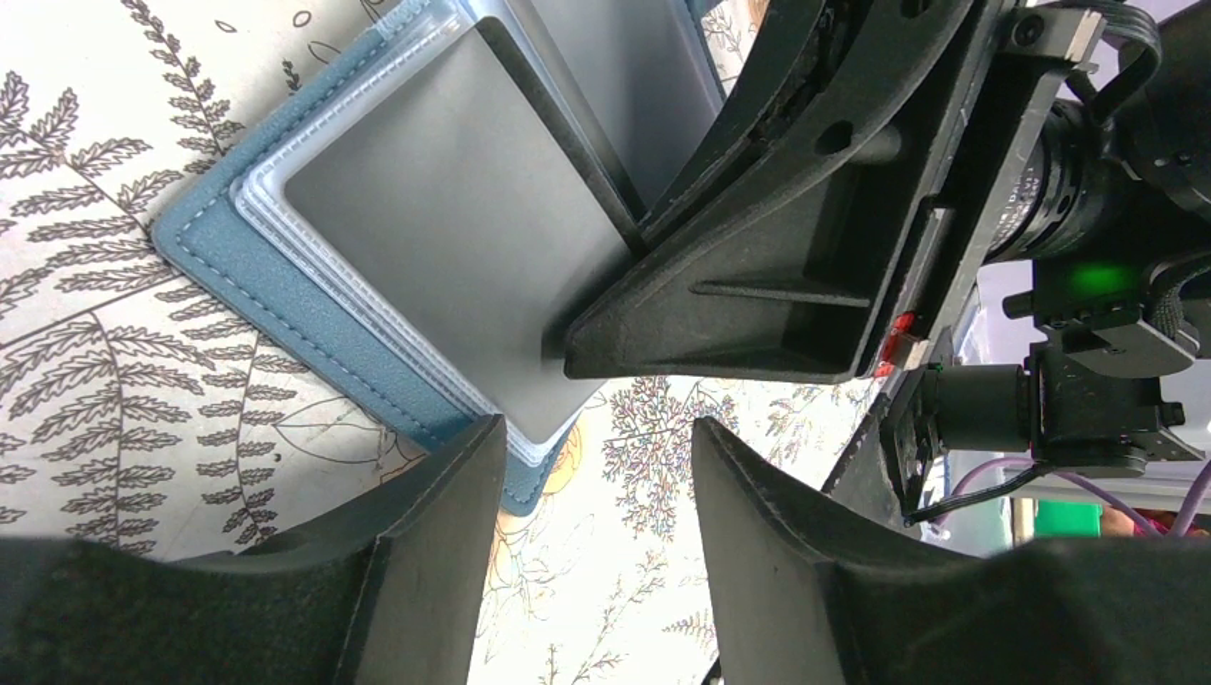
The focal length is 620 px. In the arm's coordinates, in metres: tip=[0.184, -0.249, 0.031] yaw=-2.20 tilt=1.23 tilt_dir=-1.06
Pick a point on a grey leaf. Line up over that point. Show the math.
Grey leaf: pixel (103, 434)
Where the gripper would land: (552, 427)
Gap right in the picture: about -0.090 m
Gap up in the picture: about -0.004 m
Picture right, in the arm's axes = (cos(yaw), sin(yaw)) = (cos(-2.20), sin(-2.20)) = (-0.589, -0.808)
Picture up, in the arm's axes = (-sin(yaw), cos(yaw)) = (0.808, -0.589)
Move = gap right * picture right + gap up * picture up = -0.090 * (-0.589, -0.808) + (-0.004) * (0.808, -0.589) = (0.050, 0.075) m
Target = tip + move = (0.184, -0.249) + (0.050, 0.075) = (0.234, -0.174) m
Length of the move = sqrt(0.050^2 + 0.075^2) = 0.090 m
Lined up to begin with (within 0.02 m)? 0.090 >= 0.02, so no
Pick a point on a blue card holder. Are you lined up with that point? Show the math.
Blue card holder: pixel (207, 241)
Where the gripper would land: (552, 427)
Gap right in the picture: about -0.081 m
Gap up in the picture: about 0.029 m
Picture right, in the arm's axes = (cos(yaw), sin(yaw)) = (cos(-2.20), sin(-2.20)) = (-0.589, -0.808)
Picture up, in the arm's axes = (-sin(yaw), cos(yaw)) = (0.808, -0.589)
Move = gap right * picture right + gap up * picture up = -0.081 * (-0.589, -0.808) + 0.029 * (0.808, -0.589) = (0.071, 0.048) m
Target = tip + move = (0.184, -0.249) + (0.071, 0.048) = (0.255, -0.201) m
Length of the move = sqrt(0.071^2 + 0.048^2) = 0.086 m
Lined up (within 0.02 m)? 0.086 >= 0.02, so no
